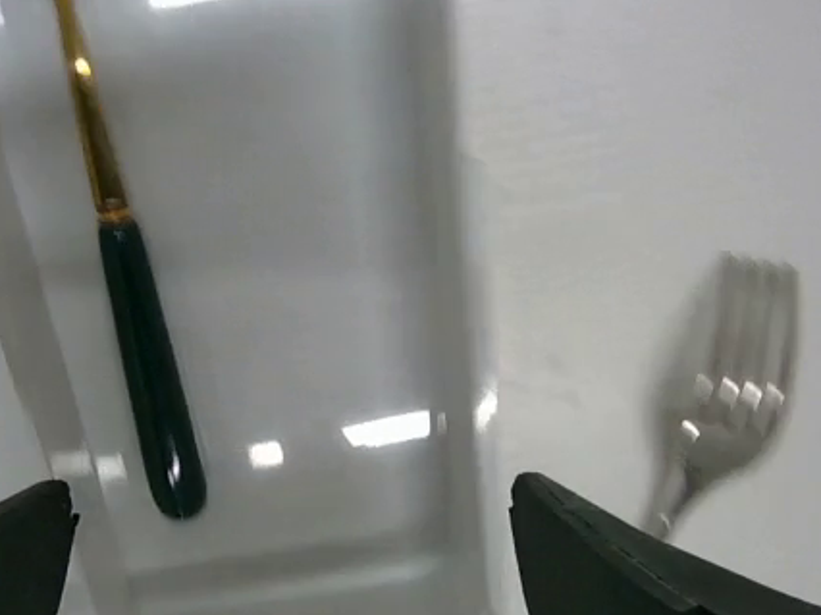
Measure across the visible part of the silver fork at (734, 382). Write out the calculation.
Real size ≈ 8.2 cm
Edge pixels: (681, 517), (782, 265)
Size in the image = sqrt((782 - 681)^2 + (517 - 265)^2) = 271 px
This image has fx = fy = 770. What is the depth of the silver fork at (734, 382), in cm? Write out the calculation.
Distance from the camera = focal length * real size / size in the image = 770 * 8.2 / 271 = 23.3 cm
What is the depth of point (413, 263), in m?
0.19
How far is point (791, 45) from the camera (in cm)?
18.0
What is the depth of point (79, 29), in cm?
16.2
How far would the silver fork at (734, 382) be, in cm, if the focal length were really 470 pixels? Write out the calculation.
Distance from the camera = focal length * real size / size in the image = 470 * 8.2 / 271 = 14.2 cm
